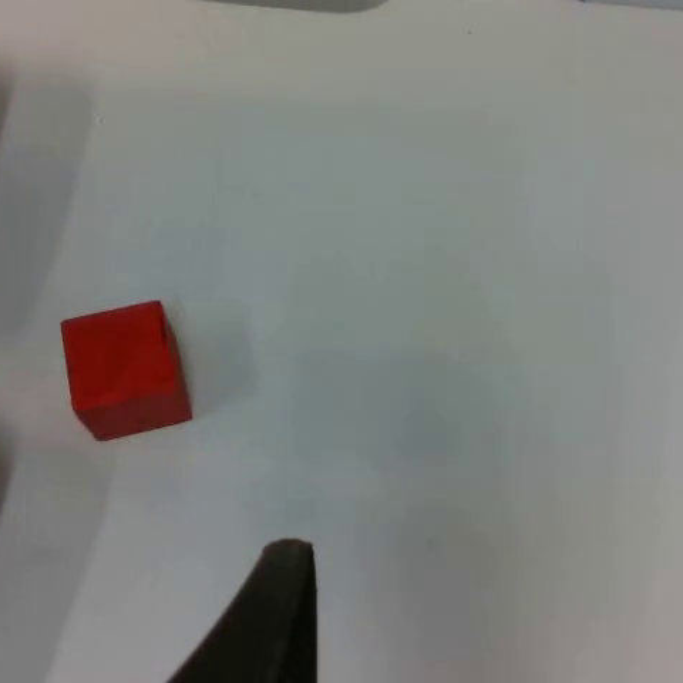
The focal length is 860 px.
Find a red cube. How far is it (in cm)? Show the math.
Location: (125, 383)
Endpoints: (110, 310), (136, 432)
Size in the image = sqrt((136 - 110)^2 + (432 - 310)^2) = 125 px
Real size ≈ 6.4 cm
Depth = focal length * real size / size in the image = 860 * 6.4 / 125 = 44.0 cm
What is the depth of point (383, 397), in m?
0.461
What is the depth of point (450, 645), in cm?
41.0
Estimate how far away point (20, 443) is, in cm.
45.0
